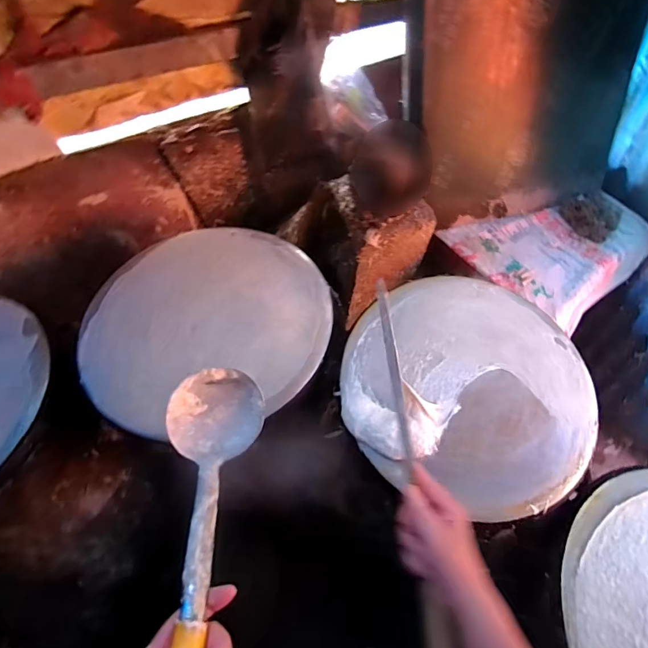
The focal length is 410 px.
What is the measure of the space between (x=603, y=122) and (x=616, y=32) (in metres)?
0.18

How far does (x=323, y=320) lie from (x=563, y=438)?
0.39 metres

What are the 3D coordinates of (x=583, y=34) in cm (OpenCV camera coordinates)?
(52.9, -58.6, 71.9)

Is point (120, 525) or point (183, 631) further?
point (120, 525)

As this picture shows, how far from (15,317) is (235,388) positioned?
0.43m

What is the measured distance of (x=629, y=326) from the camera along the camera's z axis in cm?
110.4

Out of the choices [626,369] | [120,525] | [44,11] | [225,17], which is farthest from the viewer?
[626,369]

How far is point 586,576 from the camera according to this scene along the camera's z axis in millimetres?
505

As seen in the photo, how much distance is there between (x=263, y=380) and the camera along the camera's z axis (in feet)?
2.01

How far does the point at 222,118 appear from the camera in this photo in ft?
2.74

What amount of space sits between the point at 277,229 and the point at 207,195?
0.650ft

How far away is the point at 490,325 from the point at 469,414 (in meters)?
0.16

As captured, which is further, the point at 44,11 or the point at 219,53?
the point at 219,53

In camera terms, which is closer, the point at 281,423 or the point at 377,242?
the point at 377,242

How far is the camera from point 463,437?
0.55 metres

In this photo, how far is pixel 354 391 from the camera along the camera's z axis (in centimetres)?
60.9

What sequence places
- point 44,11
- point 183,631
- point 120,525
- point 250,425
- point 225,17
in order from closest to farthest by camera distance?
point 183,631 → point 250,425 → point 44,11 → point 225,17 → point 120,525

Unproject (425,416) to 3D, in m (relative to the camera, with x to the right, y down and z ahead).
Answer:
(0.148, 0.125, 0.565)

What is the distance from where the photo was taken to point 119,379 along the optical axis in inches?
24.58

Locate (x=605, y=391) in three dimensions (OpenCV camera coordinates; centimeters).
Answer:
(95.3, 22.1, 128.7)

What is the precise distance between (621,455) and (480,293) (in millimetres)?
1128

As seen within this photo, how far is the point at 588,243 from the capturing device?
0.89 meters

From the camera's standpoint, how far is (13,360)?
0.66 m
